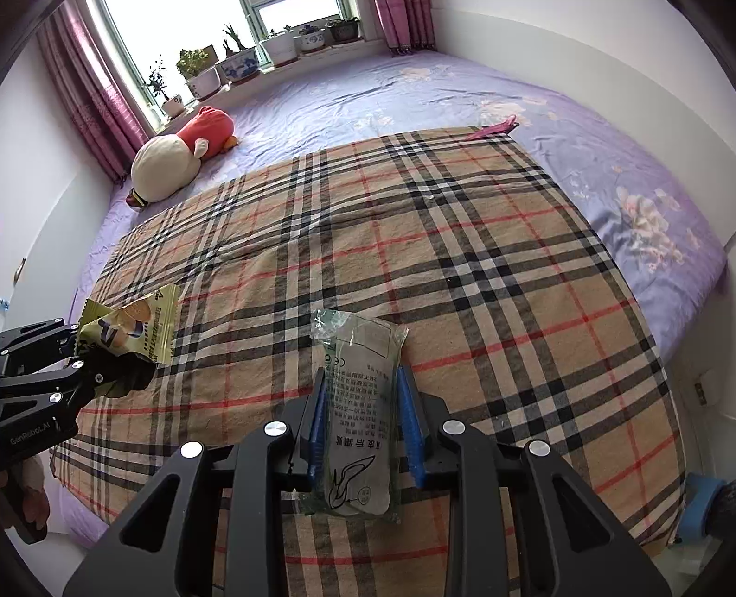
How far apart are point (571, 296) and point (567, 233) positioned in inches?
2.10

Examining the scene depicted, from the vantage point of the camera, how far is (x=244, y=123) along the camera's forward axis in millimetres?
1078

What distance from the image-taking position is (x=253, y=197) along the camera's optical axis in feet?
0.86

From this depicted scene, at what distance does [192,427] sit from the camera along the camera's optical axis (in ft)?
0.43

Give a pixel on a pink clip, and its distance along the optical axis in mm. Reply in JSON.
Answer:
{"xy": [495, 128], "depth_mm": 257}

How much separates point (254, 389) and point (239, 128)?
4.491 ft

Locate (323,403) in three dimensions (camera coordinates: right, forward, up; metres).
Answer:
(-0.016, 0.096, -0.037)

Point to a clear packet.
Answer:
[360,405]

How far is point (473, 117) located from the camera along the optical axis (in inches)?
29.16

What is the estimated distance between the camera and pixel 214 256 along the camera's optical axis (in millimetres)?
216

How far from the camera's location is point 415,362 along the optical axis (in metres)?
0.13

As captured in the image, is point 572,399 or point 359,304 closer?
point 572,399

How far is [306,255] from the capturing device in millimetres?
190

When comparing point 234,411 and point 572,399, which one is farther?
point 234,411

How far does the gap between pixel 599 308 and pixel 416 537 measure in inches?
5.86

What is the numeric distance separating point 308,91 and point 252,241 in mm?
1369

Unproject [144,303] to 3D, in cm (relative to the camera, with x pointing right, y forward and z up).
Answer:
(-11.6, 11.5, -0.2)

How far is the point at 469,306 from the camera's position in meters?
0.14
